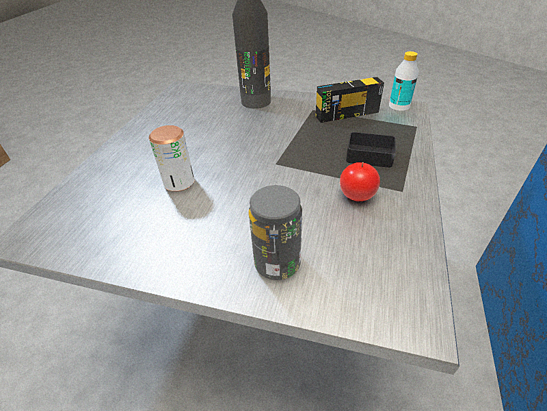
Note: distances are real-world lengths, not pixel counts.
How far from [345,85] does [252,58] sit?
0.248 meters

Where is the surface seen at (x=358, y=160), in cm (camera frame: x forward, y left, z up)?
(76.6, -18.8, 9.9)

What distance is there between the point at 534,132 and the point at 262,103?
1.903 metres

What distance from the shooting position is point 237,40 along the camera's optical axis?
876 mm

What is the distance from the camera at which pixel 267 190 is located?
0.500m

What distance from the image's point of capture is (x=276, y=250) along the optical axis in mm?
497

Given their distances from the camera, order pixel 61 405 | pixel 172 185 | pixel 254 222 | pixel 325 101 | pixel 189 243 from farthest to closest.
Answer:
pixel 61 405
pixel 325 101
pixel 172 185
pixel 189 243
pixel 254 222

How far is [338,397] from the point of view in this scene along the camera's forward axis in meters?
1.025

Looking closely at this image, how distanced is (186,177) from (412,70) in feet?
2.054

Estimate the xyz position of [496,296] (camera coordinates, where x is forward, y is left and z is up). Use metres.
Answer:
(1.141, -0.733, -0.301)

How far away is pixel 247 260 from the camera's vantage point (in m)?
0.584

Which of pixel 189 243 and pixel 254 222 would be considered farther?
pixel 189 243

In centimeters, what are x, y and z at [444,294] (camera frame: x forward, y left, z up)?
(52.3, -25.7, -13.5)

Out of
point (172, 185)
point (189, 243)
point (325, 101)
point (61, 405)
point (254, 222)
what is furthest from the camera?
point (61, 405)

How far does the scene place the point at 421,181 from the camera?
720mm

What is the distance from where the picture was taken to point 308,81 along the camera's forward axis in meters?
2.681

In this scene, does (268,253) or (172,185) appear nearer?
(268,253)

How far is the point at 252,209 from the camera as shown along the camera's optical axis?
0.473m

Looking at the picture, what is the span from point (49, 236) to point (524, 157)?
7.124 feet

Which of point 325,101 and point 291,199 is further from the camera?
point 325,101

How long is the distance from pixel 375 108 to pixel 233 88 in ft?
1.447

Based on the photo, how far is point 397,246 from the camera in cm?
59.5

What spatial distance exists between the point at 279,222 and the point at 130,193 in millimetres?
404
